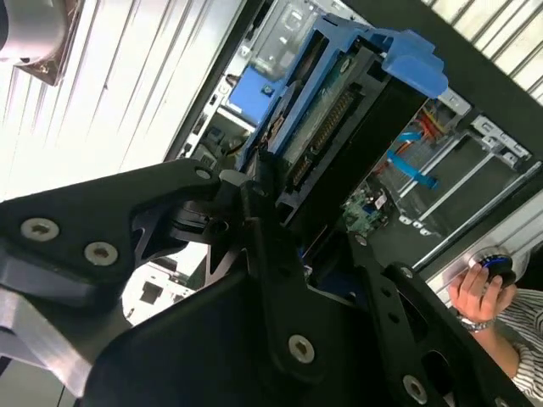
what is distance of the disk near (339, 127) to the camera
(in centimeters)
Approximately 11.3cm
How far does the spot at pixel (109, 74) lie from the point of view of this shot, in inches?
Approximately 18.9in
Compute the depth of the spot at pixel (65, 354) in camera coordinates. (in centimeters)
Approximately 6.0cm
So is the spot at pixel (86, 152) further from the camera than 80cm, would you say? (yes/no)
No
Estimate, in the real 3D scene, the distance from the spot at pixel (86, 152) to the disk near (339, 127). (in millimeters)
Approximately 544mm
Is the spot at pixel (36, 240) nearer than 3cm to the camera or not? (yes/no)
No
